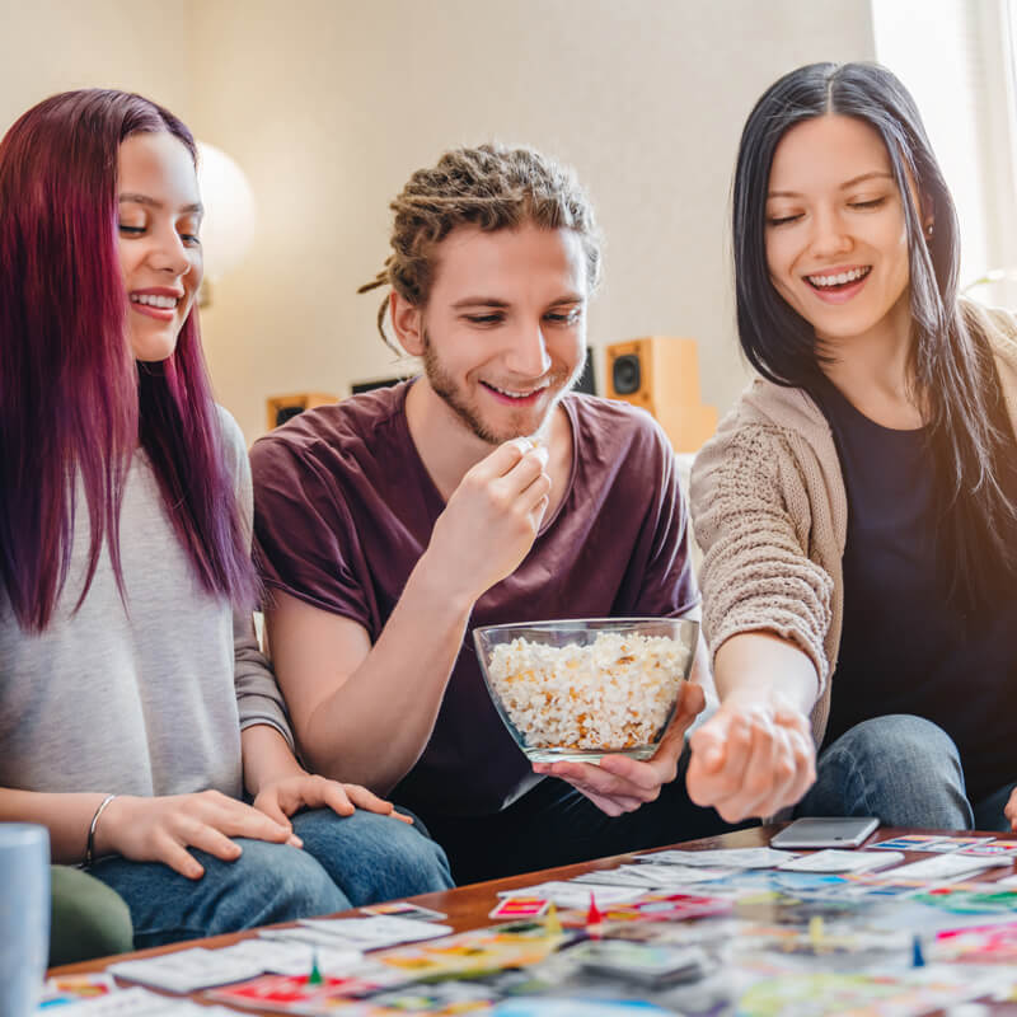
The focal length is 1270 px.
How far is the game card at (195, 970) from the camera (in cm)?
69.9
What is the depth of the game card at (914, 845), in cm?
101.3
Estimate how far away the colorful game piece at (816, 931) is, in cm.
73.7
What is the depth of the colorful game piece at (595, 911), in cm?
78.4
